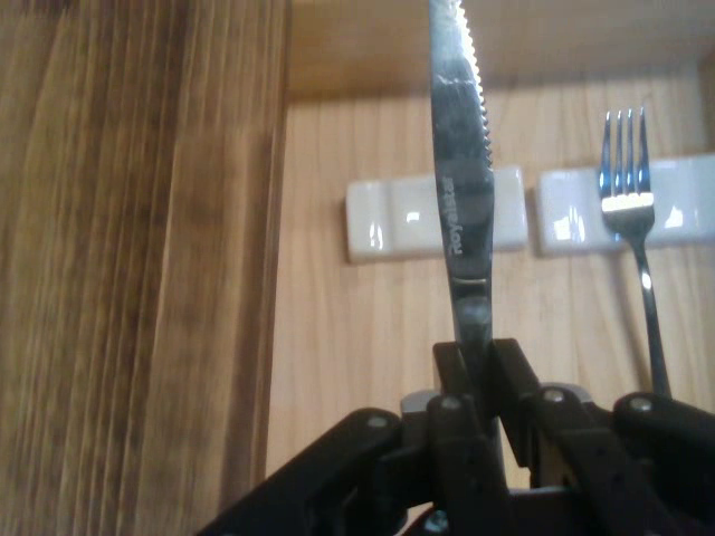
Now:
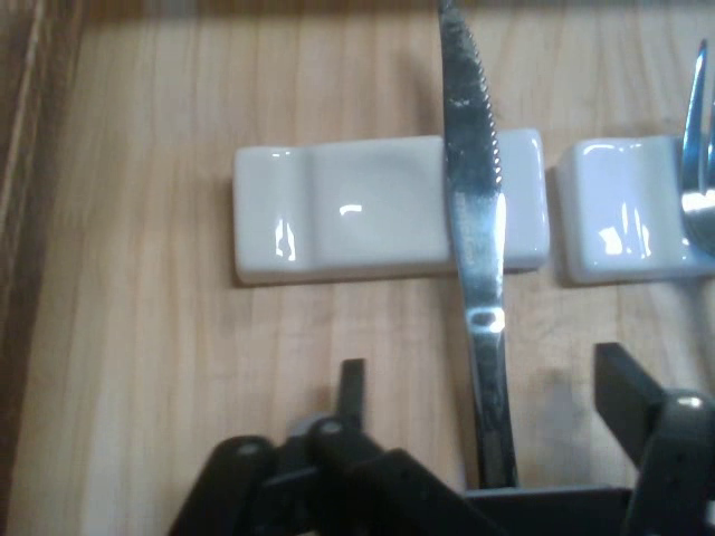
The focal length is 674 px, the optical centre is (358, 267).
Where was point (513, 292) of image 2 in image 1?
[506, 263]
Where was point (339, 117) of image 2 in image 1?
[403, 162]
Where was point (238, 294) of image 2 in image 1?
[349, 268]
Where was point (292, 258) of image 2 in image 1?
[380, 247]
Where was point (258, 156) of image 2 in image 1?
[359, 187]
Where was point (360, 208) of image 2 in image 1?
[418, 216]
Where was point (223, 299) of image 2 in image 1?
[341, 272]
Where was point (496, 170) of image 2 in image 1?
[495, 192]
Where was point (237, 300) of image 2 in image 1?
[349, 272]
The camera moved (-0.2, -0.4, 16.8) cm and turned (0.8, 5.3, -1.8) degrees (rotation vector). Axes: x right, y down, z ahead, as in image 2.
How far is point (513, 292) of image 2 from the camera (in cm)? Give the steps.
Same point in image 1: (506, 263)
Lens distortion: small
Without the rotation = (506, 263) rotated by (-0.8, -5.3, 1.8) degrees = (442, 276)
Disparity in x = 442 − 513 = -71 px
Pixels from centre = 442 − 358 = 84 px
Depth = (focal length × move right − pixels from centre × move ahead) ÷ disparity = (674 × (-0.2) − 84 × 16.8) ÷ (-71) = (-134.8 − 1411.2) ÷ (-71) = -1546 ÷ (-71) = 21.8 cm
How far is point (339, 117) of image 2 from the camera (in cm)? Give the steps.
Same point in image 1: (403, 162)
Lens distortion: small
Without the rotation = (403, 162) rotated by (-0.8, -5.3, 1.8) degrees = (344, 172)
Disparity in y = 172 − 117 = 55 px
Pixels from centre = 172 − 267 = -95 px
Depth = (focal length × move down − pixels from centre × move ahead) ÷ disparity = (674 × (-0.4) − (-95) × 16.8) ÷ 55 = (-269.6 − (-1596)) ÷ 55 = 1326.4 ÷ 55 = 24.1 cm
